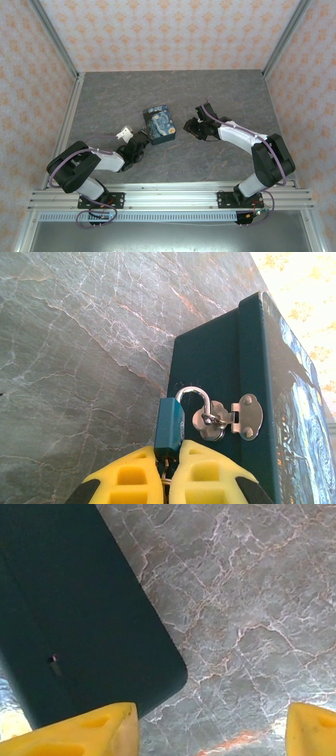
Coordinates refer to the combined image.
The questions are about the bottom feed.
Query: From the wrist camera view, is the box @ 8,544 on the gripper's left side?
(a) No
(b) Yes
Result: b
Query: Give the along-axis distance from the fingertip plane to the box @ 8,544.
(a) 4 cm
(b) 7 cm
Result: b
